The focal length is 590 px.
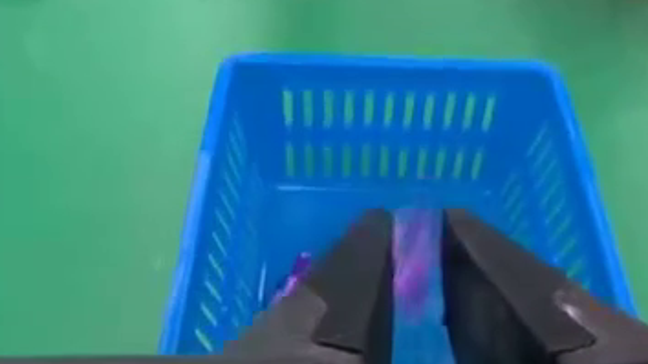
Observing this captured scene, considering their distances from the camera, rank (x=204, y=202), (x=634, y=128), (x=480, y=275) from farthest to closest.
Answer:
(x=634, y=128), (x=204, y=202), (x=480, y=275)

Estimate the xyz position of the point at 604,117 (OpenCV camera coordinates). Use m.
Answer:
(0.127, -0.029, 0.259)

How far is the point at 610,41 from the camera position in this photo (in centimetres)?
28.9

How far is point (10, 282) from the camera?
21.2 cm

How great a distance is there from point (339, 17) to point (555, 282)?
0.24 meters

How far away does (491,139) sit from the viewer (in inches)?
8.32

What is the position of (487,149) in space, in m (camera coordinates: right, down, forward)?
(0.060, -0.012, 0.214)

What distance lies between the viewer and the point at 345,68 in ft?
0.63

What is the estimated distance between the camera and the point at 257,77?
19.4 centimetres

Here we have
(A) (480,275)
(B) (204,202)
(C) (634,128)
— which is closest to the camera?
(A) (480,275)

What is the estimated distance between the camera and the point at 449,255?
96 millimetres

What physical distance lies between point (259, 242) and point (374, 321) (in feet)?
0.47

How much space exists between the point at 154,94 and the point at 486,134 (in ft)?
0.48

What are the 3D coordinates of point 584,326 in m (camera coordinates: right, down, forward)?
(0.028, 0.016, 0.063)

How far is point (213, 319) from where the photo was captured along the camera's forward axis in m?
0.16

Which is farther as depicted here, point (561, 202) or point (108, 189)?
point (108, 189)

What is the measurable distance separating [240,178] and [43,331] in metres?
0.08

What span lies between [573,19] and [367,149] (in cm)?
16.0

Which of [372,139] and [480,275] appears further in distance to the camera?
[372,139]

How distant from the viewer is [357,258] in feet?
0.28

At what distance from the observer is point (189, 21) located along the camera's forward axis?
29.5 centimetres

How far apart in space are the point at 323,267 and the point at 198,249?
75 mm

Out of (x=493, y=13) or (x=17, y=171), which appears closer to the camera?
(x=17, y=171)
